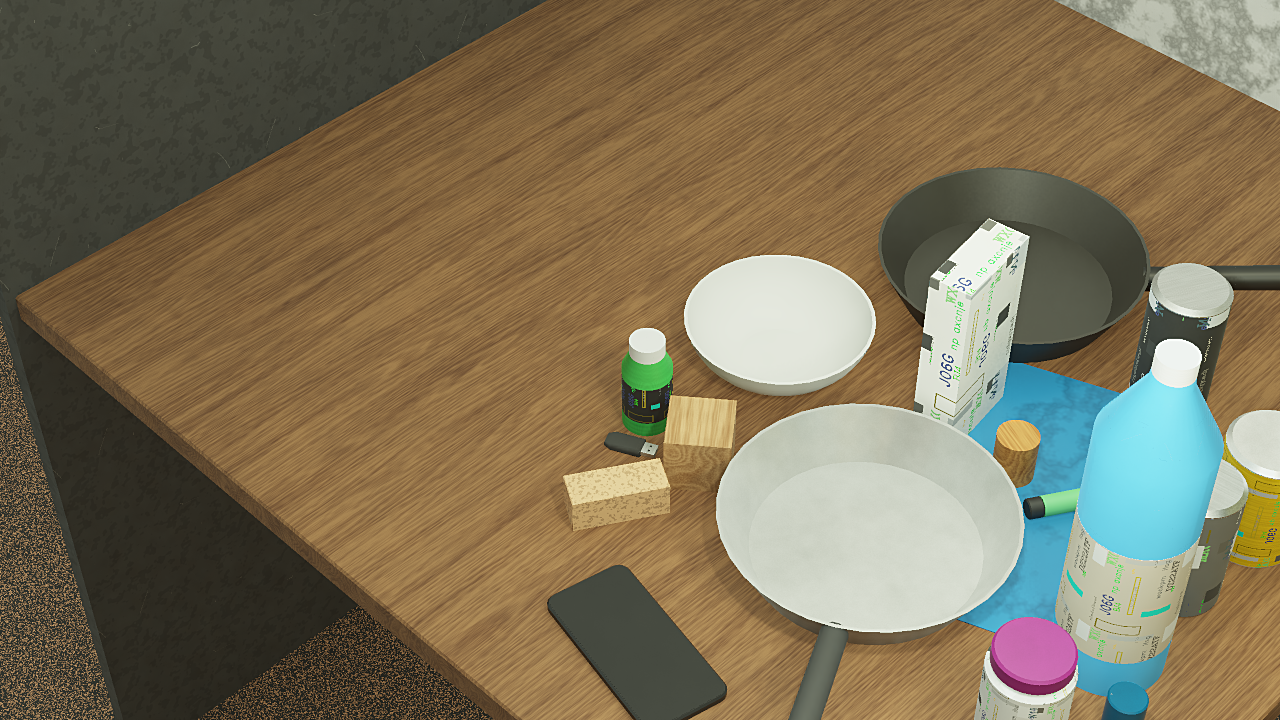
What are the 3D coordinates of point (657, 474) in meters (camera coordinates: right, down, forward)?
(0.014, 0.092, 1.690)

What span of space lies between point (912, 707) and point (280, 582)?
1039 mm

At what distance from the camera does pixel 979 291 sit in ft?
5.357

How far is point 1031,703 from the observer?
1.420 meters

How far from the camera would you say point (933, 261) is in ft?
6.297

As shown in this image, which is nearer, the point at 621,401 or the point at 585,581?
the point at 585,581

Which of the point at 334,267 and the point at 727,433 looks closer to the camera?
the point at 727,433

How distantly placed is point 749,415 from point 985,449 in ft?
0.683

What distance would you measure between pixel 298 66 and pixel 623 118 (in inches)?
12.64

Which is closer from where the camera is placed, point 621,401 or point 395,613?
point 395,613

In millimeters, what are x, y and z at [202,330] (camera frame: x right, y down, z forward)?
(-387, -26, 1860)

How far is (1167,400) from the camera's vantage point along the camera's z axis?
139.2cm

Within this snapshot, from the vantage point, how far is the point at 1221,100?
6.901 ft

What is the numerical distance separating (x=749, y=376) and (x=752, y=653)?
29.8 cm

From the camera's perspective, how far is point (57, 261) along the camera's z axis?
1.908 m

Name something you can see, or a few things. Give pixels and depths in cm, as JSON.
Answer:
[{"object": "jar", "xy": [1028, 672], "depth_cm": 141.4}]

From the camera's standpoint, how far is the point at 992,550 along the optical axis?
1.654 m

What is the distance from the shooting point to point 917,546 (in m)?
1.670
